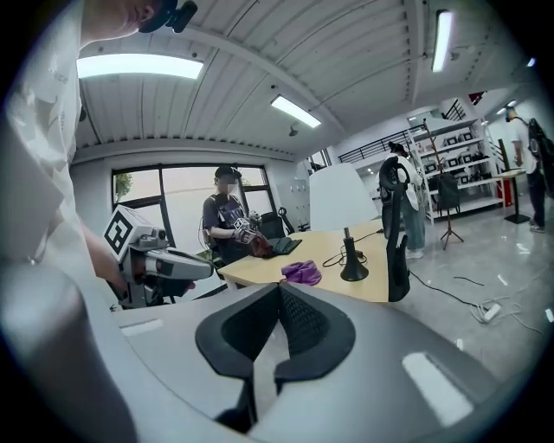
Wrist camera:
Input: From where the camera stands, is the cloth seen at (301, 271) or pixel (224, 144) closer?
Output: The cloth seen at (301, 271)
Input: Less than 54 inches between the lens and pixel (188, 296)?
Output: No
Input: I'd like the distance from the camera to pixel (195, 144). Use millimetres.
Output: Around 2075 millimetres
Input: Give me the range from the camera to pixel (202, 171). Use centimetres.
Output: Around 253.8 centimetres
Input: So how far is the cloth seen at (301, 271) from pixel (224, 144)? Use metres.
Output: Around 3.046 metres
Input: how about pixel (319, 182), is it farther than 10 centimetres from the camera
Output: Yes
